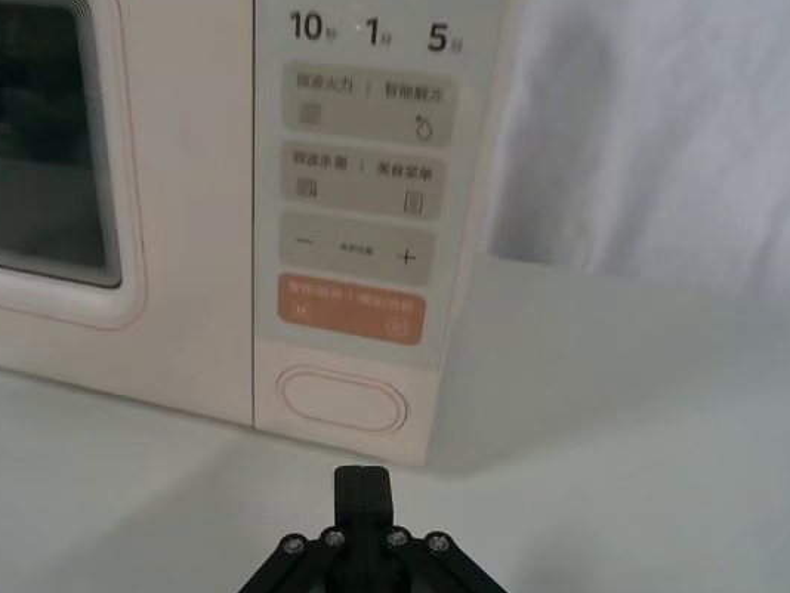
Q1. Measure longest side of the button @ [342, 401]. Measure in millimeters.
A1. 55

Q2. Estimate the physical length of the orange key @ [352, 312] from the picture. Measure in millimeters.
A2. 58

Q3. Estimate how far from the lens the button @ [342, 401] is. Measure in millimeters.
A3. 251

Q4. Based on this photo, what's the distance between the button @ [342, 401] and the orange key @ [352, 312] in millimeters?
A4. 45

